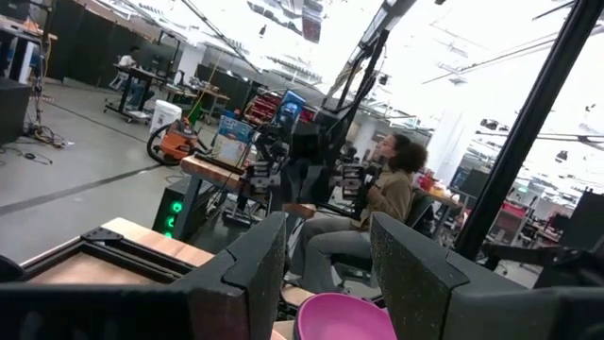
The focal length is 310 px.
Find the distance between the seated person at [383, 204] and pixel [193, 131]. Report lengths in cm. 369.1 centimeters
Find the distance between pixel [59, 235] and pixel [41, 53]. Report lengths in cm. 290.7 centimeters
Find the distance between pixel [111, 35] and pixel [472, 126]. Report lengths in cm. 630.6 centimeters
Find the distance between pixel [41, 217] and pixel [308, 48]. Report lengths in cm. 434.0 centimeters
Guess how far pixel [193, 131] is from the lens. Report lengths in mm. 4673 millimeters
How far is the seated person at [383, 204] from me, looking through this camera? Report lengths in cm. 178.6 centimeters
